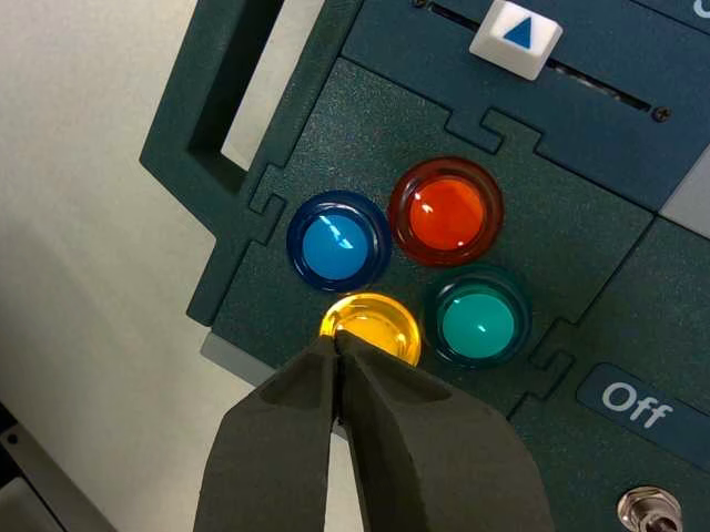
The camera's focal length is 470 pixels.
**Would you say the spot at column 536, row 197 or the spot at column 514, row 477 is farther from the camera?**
The spot at column 536, row 197

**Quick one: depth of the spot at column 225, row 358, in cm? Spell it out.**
Seventeen centimetres

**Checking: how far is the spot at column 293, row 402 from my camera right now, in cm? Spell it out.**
Nine centimetres

